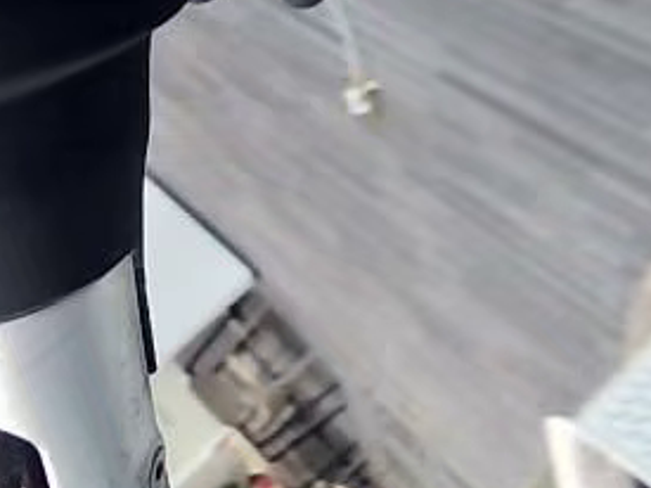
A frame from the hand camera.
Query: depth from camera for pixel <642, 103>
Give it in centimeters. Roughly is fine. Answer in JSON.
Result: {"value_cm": 109}
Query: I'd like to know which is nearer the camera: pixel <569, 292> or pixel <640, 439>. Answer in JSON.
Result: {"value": "pixel <640, 439>"}
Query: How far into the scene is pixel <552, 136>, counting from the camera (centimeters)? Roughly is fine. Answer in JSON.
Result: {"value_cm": 130}
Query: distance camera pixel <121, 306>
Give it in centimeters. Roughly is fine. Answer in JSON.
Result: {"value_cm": 7}
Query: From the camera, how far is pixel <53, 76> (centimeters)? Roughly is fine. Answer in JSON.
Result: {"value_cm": 5}
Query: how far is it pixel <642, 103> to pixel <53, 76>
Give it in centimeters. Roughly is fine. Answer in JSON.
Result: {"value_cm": 116}
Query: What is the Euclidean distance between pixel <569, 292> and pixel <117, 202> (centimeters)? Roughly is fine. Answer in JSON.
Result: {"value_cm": 171}
